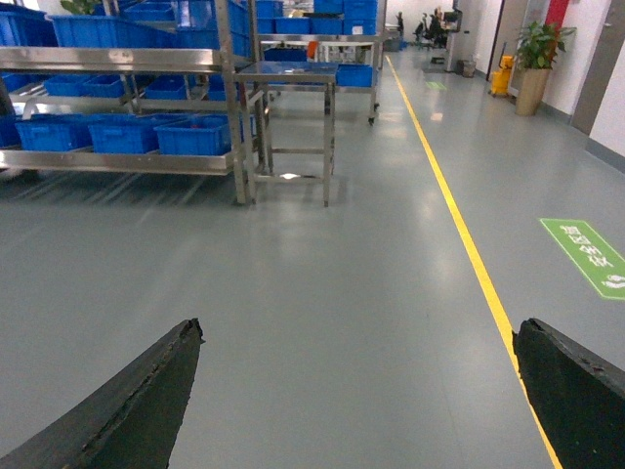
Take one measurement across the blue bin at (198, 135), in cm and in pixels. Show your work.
Real size ≈ 39.5 cm
Endpoints: (159, 138), (230, 134)
Apparent size = √((230 - 159)² + (138 - 134)²) = 71 px
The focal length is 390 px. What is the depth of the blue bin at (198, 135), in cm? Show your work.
Distance from the camera = focal length · real size / apparent size = 390 · 39.5 / 71 = 217.0 cm
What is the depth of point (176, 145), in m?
2.175
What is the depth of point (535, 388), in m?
0.092
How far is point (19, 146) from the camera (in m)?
2.381
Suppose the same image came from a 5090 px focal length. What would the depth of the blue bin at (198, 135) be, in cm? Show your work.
Distance from the camera = focal length · real size / apparent size = 5090 · 39.5 / 71 = 2831.8 cm
